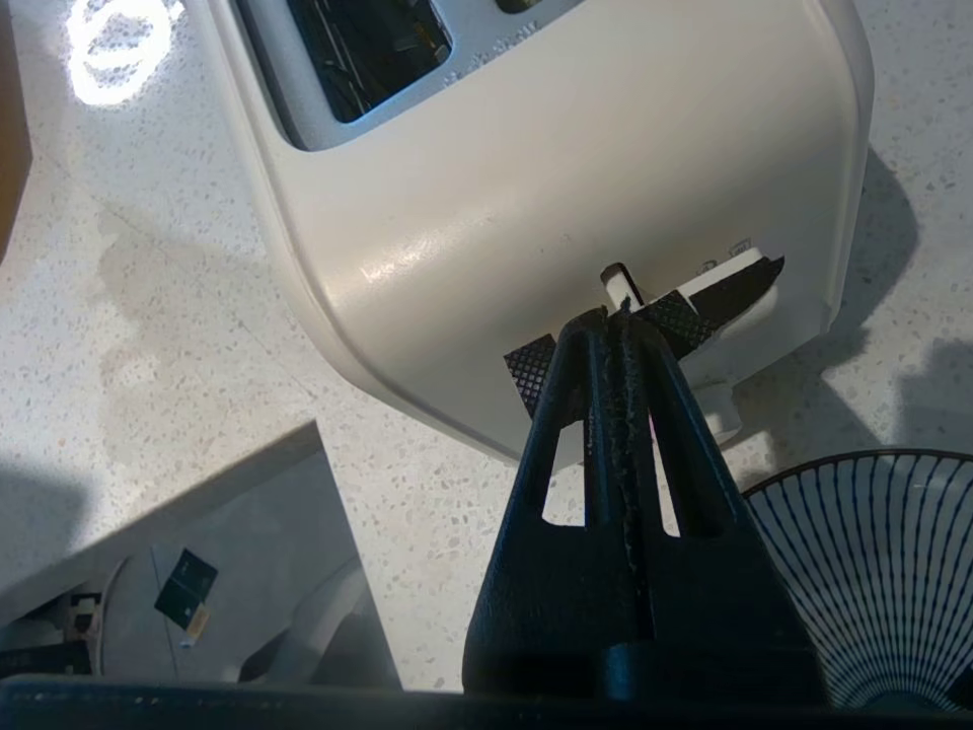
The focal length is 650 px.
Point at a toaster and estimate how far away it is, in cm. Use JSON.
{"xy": [531, 160], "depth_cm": 11.9}
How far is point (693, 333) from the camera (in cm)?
12.7
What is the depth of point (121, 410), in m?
0.35
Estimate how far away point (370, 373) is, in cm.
13.3
